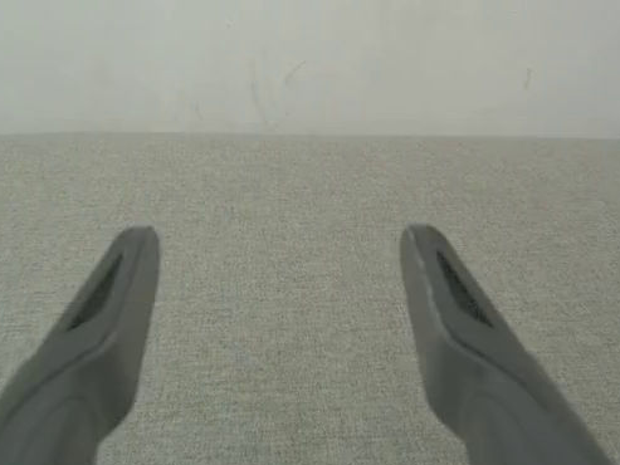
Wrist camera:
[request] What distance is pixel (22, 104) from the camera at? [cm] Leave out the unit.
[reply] 58
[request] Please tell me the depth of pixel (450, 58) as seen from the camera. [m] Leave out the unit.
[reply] 0.57
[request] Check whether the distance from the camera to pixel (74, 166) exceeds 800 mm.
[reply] nope
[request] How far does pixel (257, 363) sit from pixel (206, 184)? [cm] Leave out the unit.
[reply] 15
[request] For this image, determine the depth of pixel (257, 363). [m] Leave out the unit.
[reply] 0.26
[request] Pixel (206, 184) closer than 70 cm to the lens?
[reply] yep
